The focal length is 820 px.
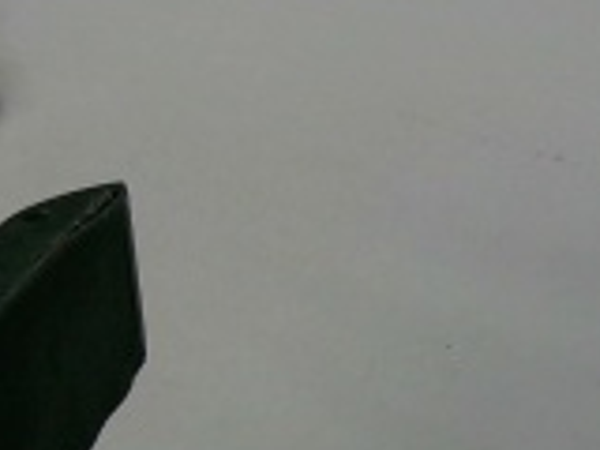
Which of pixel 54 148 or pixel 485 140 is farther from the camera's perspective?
pixel 54 148

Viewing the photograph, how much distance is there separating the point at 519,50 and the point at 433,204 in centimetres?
7.5

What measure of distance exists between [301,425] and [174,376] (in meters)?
0.034

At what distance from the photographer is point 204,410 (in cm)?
18.7

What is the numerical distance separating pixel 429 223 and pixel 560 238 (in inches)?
1.35

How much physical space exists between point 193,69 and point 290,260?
0.106 metres

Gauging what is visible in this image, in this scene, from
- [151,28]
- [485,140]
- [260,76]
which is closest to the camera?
[485,140]

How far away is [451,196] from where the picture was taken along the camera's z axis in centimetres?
21.5

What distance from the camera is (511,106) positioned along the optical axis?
236mm

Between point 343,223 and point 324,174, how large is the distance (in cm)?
2.2

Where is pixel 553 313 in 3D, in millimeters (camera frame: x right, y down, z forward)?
(58, 20, 181)

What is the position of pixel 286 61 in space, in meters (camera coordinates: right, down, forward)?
(-0.004, -0.056, 0.281)

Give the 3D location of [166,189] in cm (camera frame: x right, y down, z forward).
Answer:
(-3.7, -1.1, 24.5)

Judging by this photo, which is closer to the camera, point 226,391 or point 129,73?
point 226,391

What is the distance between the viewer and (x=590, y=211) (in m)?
0.199

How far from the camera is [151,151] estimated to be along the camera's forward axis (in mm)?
261

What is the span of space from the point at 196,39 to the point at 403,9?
0.077 meters

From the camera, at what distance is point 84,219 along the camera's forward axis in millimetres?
87

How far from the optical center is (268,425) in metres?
0.180

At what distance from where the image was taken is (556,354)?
174mm

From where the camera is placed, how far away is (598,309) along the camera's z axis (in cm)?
17.8

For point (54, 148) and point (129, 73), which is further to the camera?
point (129, 73)

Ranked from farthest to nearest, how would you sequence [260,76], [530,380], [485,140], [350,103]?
[260,76]
[350,103]
[485,140]
[530,380]
